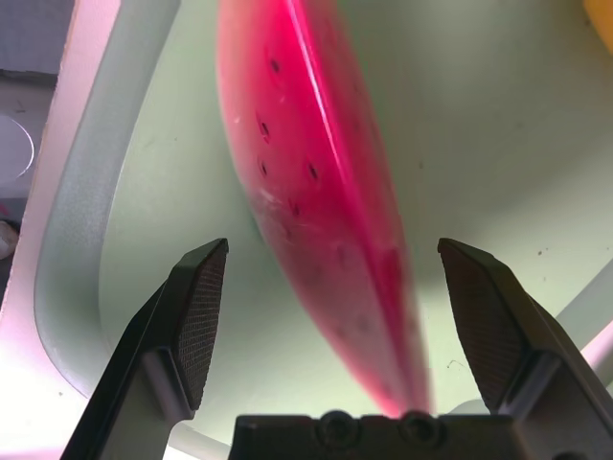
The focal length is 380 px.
(1) Please compute the straight-line distance between the surface at <555, 32> and the surface at <342, 386>.
Solution: Approximately 0.158 m.
(2) Estimate the distance from the camera to the surface at <255, 25>.
Solution: Maybe 0.107 m.
(3) Say the depth of the surface at <357, 236>.
Solution: I'd estimate 0.119 m.
(4) Estimate, in the real 3D scene, the distance from the surface at <528, 266> to the surface at <357, 236>.
Solution: Approximately 0.077 m.
(5) Could you check which is nearer to the camera, the surface at <342, 386> or the surface at <448, 252>?
Solution: It looks like the surface at <448, 252> is nearer.
(6) Find the real distance, not the image one, between the surface at <183, 144> and the surface at <255, 25>.
Solution: Somewhere around 0.049 m.
(7) camera to the surface at <528, 266> distance pls
Solution: 0.145 m.
